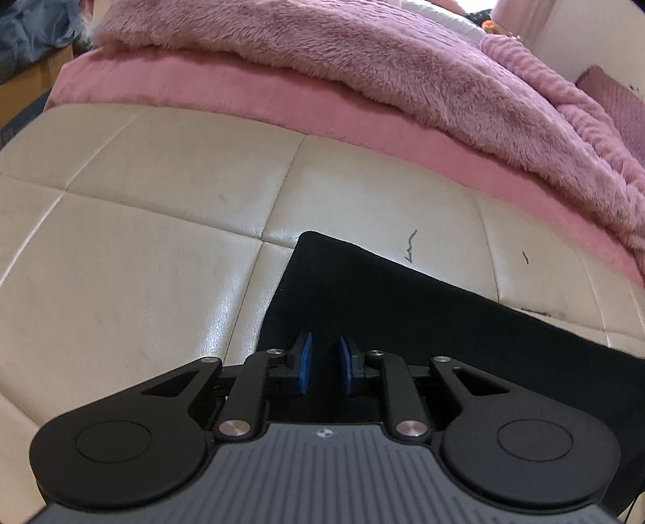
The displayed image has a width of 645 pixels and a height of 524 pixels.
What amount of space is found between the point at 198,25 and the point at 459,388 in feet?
1.355

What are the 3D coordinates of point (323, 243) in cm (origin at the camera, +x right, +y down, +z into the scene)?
(0.0, -1.6, 19.0)

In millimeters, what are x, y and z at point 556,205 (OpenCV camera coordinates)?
(346, -93, 339)

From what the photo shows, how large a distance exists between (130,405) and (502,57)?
1.807 m

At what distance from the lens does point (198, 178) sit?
21.9 centimetres

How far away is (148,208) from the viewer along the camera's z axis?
19.2 centimetres

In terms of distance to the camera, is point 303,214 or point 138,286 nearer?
point 138,286

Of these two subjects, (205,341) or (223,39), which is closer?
(205,341)

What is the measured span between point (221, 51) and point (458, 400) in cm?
40.0

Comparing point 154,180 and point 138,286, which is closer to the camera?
point 138,286

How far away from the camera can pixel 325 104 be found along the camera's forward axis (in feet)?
0.984

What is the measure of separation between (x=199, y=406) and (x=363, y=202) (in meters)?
0.206

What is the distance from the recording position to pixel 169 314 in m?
0.155

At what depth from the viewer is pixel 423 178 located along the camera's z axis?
0.287 meters

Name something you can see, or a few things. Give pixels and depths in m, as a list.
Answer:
- pants [403, 315]: 0.176 m
- fluffy pink blanket [363, 61]: 0.277 m
- big cream cushion [161, 250]: 0.176 m

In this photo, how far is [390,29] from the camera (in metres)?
0.266

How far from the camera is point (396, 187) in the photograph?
0.874 ft

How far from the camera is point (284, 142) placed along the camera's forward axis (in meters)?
0.268
